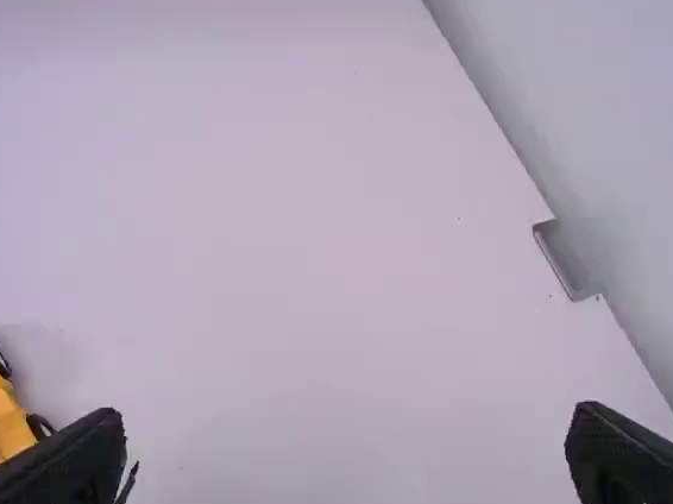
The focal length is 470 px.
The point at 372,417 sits 0.257 m from the camera.
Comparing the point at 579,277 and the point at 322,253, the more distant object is the point at 579,277.
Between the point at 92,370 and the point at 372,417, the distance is 0.148 m.
